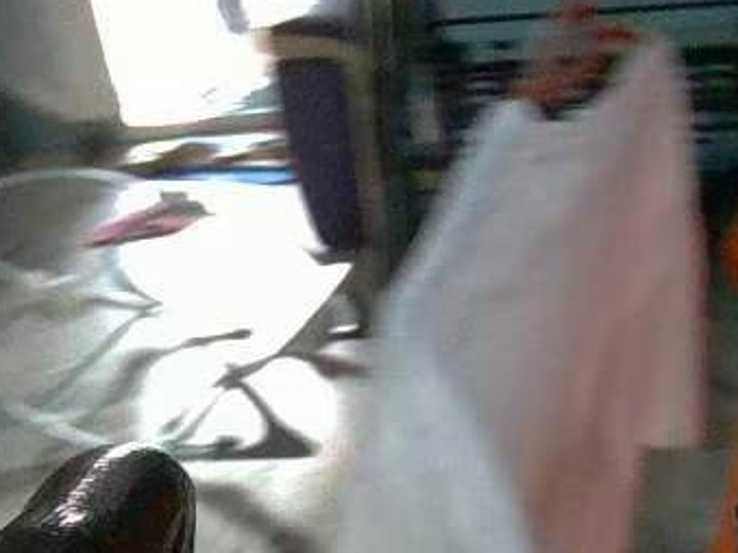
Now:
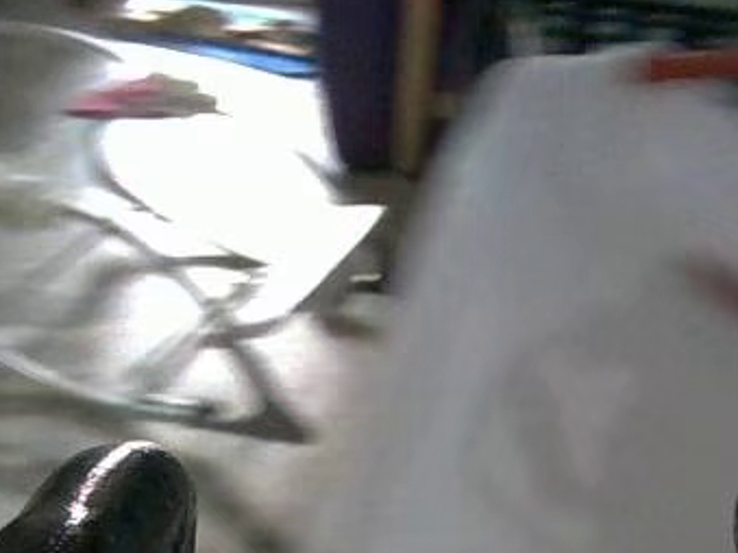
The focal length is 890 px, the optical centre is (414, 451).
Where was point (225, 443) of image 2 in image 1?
[244, 468]
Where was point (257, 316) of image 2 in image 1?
[254, 357]
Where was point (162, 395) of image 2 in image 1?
[191, 440]
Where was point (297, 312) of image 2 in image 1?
[289, 354]
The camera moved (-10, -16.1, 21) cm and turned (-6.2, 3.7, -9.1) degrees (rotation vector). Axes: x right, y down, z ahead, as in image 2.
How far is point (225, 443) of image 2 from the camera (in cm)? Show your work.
Same point in image 1: (244, 468)
Lens distortion: small
With the camera's turn undone = (244, 468) rotated by (6.2, -3.7, 9.1) degrees = (190, 339)
Shift in y = 339 - 443 = -104 px
Pixels from centre = 339 - 451 = -112 px
Depth = (focal length * move down - pixels from centre * move ahead) / shift = (890 * (-16.1) - (-112) * 21) / (-104) = (-14329 - (-2352)) / (-104) = -11977 / (-104) = 115.2 cm
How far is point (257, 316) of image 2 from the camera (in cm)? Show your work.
Same point in image 1: (254, 357)
Lens distortion: small
With the camera's turn undone = (254, 357) rotated by (6.2, -3.7, 9.1) degrees = (216, 227)
Shift in y = 227 - 316 = -89 px
Pixels from centre = 227 - 451 = -224 px
Depth = (focal length * move down - pixels from centre * move ahead) / shift = (890 * (-16.1) - (-224) * 21) / (-89) = (-14329 - (-4704)) / (-89) = -9625 / (-89) = 108.1 cm
